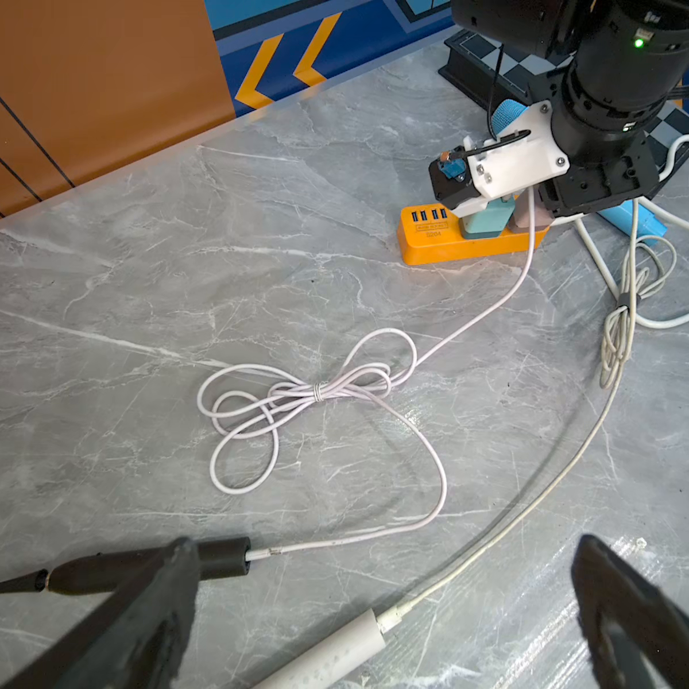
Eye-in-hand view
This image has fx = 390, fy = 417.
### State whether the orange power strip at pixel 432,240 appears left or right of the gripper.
Right

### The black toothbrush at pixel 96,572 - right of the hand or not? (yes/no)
No

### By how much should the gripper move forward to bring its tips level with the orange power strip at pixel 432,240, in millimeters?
332 mm

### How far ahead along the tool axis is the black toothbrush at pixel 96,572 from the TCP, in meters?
0.112 m

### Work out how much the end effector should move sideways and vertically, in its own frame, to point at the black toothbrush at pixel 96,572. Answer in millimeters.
207 mm left, then 174 mm down

